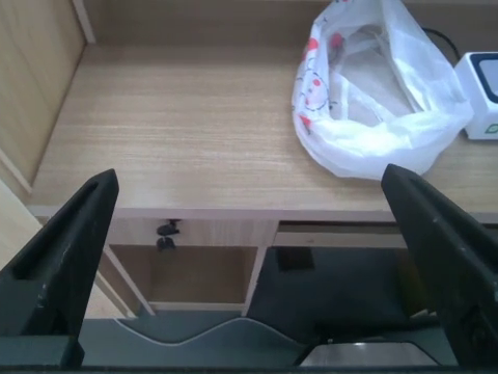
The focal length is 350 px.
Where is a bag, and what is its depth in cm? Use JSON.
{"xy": [365, 131], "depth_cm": 40.1}
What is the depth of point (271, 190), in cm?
43.4
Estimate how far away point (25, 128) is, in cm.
42.6
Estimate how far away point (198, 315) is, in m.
1.05
